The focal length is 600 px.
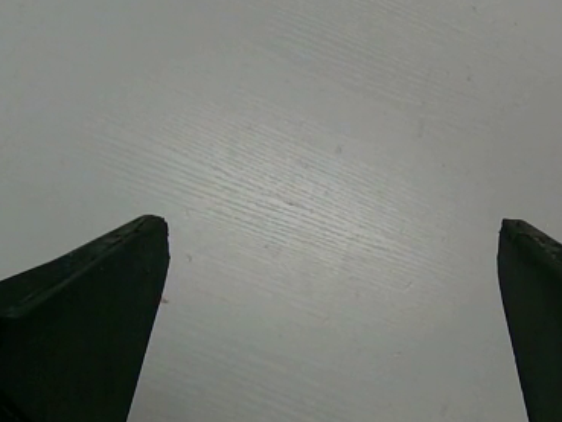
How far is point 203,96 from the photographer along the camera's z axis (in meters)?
0.409

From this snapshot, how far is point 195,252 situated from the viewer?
0.394 meters

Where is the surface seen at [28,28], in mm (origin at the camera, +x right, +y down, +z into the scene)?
(-163, -119, 399)

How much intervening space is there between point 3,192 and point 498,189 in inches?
13.11

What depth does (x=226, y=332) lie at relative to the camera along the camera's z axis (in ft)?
1.280

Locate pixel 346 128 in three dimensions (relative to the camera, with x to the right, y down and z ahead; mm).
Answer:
(47, -59, 421)

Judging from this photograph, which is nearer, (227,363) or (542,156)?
(227,363)

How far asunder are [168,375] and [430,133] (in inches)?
9.50

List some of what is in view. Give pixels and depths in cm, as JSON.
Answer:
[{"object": "table", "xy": [332, 22], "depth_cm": 43.1}]

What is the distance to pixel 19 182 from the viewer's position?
1.264ft

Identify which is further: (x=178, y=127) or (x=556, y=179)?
(x=556, y=179)

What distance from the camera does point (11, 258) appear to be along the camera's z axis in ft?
1.243

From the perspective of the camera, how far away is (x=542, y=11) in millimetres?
460

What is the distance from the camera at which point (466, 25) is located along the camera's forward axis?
1.469 ft

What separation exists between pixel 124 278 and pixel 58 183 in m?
0.282

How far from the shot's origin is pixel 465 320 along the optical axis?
414 mm

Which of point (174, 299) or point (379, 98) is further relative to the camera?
point (379, 98)

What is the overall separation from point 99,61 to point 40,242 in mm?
122
